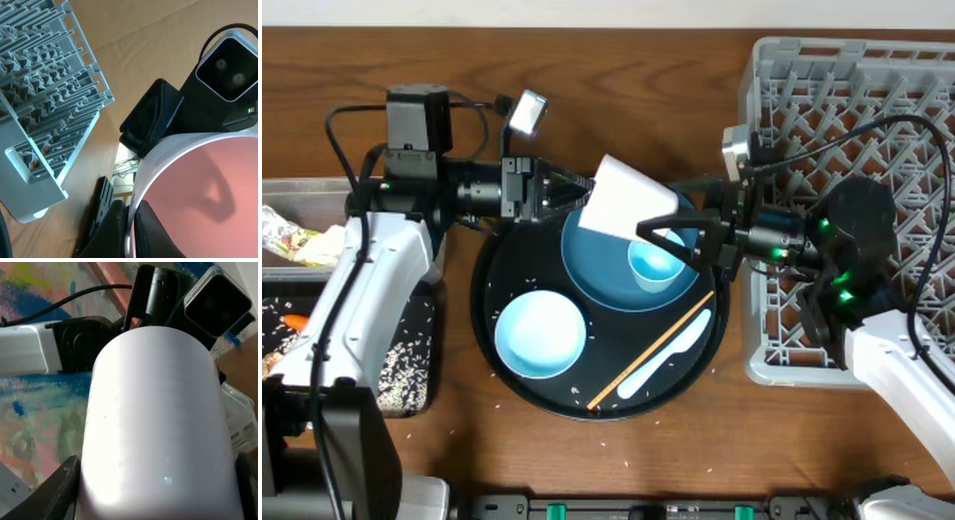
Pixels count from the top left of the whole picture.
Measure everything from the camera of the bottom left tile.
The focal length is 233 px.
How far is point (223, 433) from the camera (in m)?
0.094
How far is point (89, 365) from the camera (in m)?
0.257
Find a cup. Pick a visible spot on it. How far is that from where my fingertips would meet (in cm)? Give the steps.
Where the fingertips would meet: pixel (162, 475), depth ≈ 9.5 cm
Cup: pixel (153, 405), depth ≈ 8.5 cm
Forward = object depth − fingertip depth = 8.5 − 9.5 = -1.0 cm
Right of the fingertips ≈ -0.3 cm
Down from the fingertips ≈ -2.9 cm
Straight-line distance = √(forward² + right² + down²) = √((-1.0)² + (-0.3)² + (-2.9)²) = 3.1 cm
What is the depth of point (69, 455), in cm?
96.8
